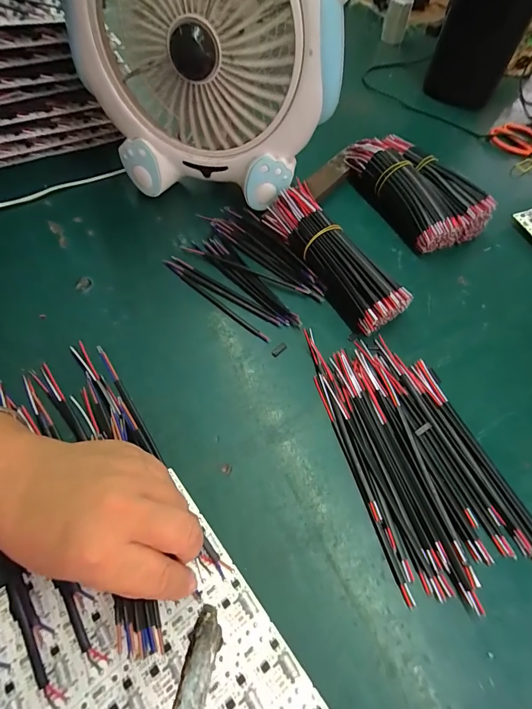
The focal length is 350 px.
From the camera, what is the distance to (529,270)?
0.397m

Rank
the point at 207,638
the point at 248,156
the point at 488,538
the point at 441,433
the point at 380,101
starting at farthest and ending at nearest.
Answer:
the point at 380,101 → the point at 248,156 → the point at 441,433 → the point at 488,538 → the point at 207,638

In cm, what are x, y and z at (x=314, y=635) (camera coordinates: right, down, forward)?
(3.0, 17.6, 22.2)

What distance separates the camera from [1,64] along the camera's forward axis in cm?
38.1

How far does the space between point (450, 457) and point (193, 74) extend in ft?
1.291

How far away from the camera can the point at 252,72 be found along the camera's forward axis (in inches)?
12.52

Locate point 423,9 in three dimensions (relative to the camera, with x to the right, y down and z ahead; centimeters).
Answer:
(33.7, -73.8, 75.8)

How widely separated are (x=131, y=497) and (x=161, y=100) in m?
0.426

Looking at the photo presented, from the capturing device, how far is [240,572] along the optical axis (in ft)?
0.779

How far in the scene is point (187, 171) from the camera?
0.405 m

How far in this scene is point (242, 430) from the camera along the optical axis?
0.287 meters

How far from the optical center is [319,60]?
0.995 ft

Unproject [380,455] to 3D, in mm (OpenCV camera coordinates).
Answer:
(90, 79, 278)

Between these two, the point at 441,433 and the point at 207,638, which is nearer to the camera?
the point at 207,638

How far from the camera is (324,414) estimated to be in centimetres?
29.8

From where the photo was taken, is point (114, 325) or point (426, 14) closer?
point (114, 325)

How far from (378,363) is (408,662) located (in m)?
0.211

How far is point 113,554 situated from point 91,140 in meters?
0.510

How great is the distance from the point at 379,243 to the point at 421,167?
114mm

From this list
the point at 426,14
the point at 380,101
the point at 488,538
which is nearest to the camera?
the point at 488,538

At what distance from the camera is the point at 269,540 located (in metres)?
0.249

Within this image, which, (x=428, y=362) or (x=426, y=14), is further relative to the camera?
(x=426, y=14)

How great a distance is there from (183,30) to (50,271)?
0.247 m
